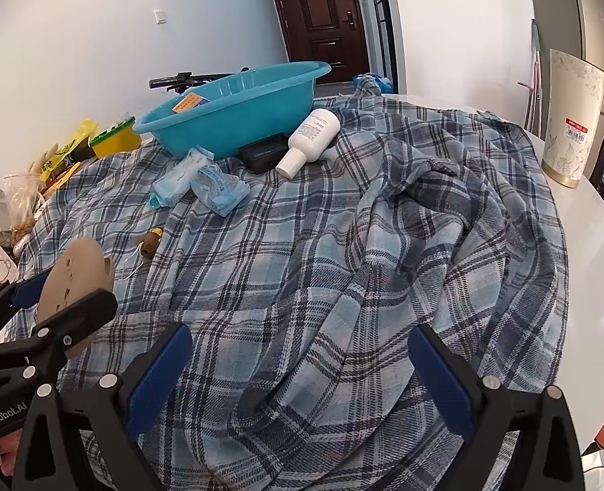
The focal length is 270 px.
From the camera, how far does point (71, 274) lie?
117 millimetres

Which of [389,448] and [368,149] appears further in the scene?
[368,149]

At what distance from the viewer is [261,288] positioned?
0.188 meters

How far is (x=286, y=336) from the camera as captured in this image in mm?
135

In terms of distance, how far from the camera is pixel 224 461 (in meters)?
0.093

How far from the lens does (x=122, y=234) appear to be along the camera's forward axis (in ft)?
0.879

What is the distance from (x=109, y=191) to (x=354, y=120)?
44.7 centimetres

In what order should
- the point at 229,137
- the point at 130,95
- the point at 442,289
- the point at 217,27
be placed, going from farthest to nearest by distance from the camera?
1. the point at 217,27
2. the point at 130,95
3. the point at 229,137
4. the point at 442,289

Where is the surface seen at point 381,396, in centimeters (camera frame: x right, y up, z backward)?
(3.8, -7.2, -10.9)

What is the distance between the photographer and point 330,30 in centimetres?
296.4

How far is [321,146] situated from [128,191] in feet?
0.996

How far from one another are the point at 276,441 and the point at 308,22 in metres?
4.392

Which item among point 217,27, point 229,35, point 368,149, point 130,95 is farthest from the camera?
point 229,35

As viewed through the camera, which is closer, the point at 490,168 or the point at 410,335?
the point at 410,335

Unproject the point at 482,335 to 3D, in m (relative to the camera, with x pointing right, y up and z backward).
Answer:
(0.103, -0.051, -0.120)

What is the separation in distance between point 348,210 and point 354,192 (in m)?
0.031

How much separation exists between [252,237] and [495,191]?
0.223m

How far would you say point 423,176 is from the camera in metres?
0.208

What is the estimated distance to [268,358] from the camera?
0.425 feet

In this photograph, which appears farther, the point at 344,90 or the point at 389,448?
the point at 344,90

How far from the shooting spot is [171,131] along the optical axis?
11.61 inches

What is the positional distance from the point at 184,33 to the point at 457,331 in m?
1.890

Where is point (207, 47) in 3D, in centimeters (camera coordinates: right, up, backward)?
(-65.9, 140.7, -141.5)
